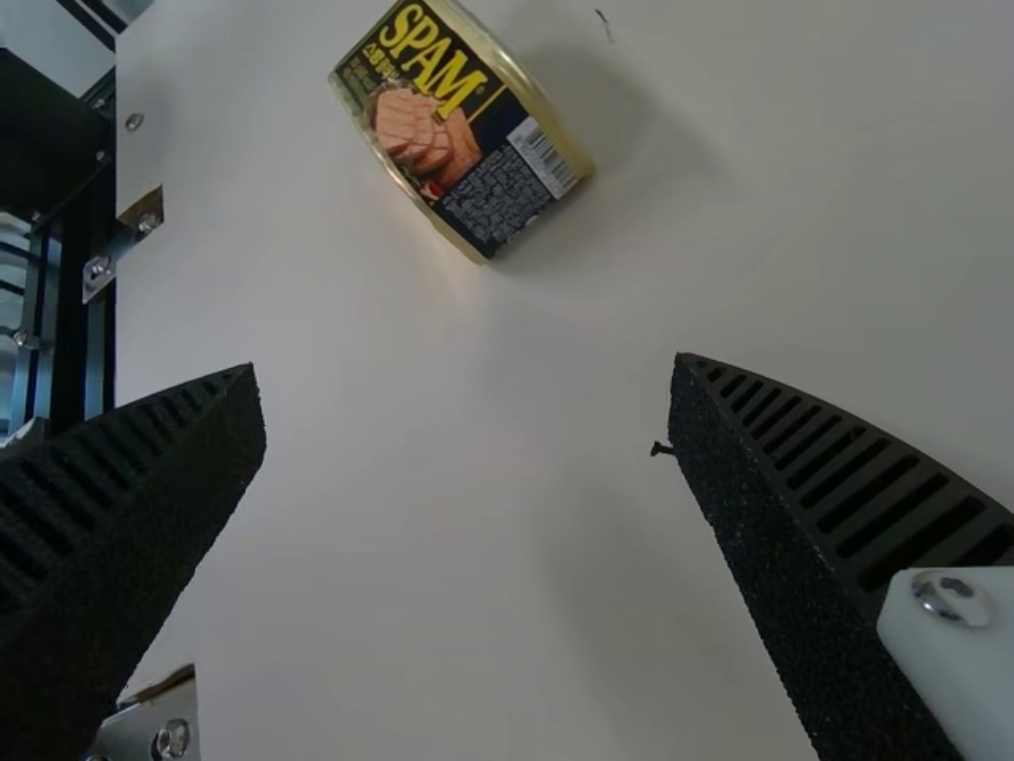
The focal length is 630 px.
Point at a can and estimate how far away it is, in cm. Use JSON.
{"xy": [463, 127], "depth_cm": 18.1}
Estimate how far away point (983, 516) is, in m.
0.070
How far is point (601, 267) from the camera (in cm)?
20.0
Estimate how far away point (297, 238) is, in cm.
28.5
